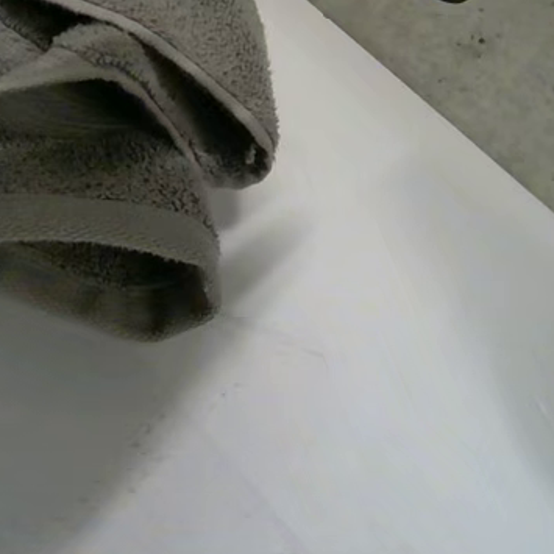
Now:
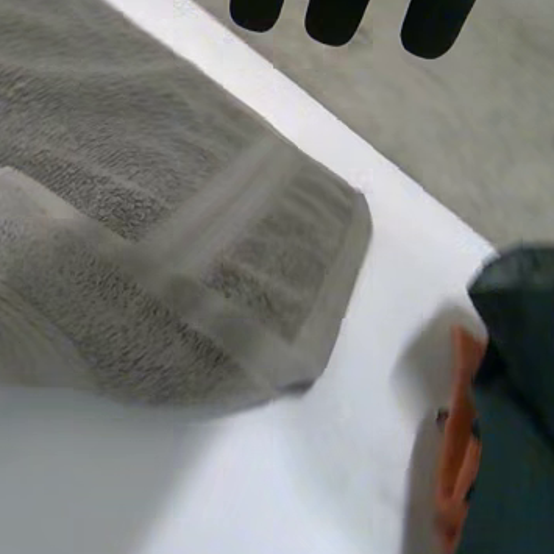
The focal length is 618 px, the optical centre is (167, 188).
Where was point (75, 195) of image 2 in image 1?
moved
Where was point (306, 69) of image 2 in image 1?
[423, 75]
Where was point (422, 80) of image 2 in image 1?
[542, 91]
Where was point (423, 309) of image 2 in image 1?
out of view
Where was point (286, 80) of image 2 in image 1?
[402, 85]
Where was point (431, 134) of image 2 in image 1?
[549, 145]
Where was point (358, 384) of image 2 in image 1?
[545, 382]
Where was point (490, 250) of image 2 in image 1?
out of view
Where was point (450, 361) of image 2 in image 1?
out of view
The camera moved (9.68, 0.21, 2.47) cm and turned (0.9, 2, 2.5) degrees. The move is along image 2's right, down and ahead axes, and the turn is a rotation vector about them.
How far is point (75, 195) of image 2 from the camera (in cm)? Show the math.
Same point in image 1: it moved, so can't triangulate
Depth by eye ≈ 29.1 cm
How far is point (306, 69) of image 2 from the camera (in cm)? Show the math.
Same point in image 1: (423, 75)
Lens distortion: small
With the camera's turn undone = (423, 75) rotated by (-0.9, -2, -2.5) degrees = (393, 76)
Disparity in x = 393 − 306 = 87 px
Pixels from centre = 393 − 167 = 226 px
Depth = (focal length × move right − pixels from centre × move ahead) / disparity = (618 × 9.68 − 226 × 2.47) / 87 = (5982.24 − 558.22) / 87 = 5424.02 / 87 = 62.3 cm
